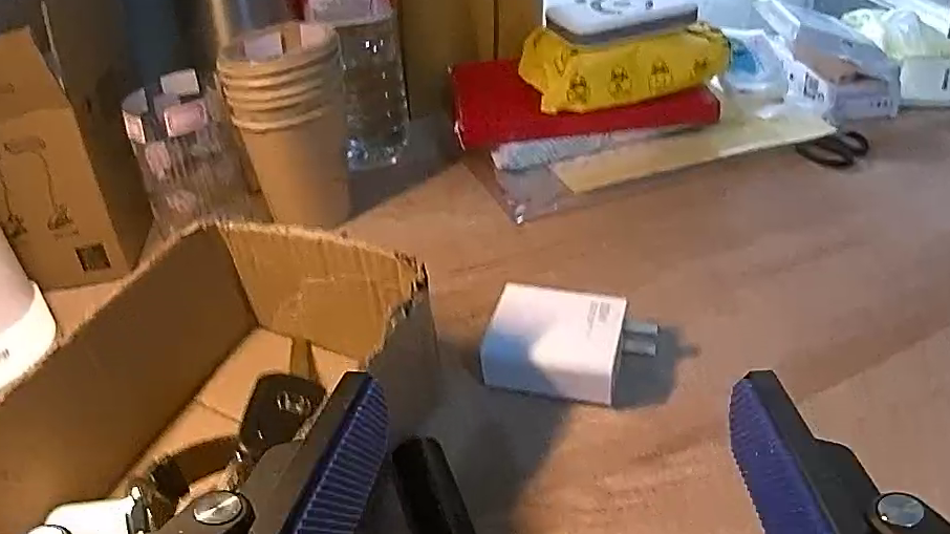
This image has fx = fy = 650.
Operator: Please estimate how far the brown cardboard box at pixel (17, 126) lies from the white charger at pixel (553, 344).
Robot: My estimate is 12.5in.
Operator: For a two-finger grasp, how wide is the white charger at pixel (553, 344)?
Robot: Just about 1.9in.
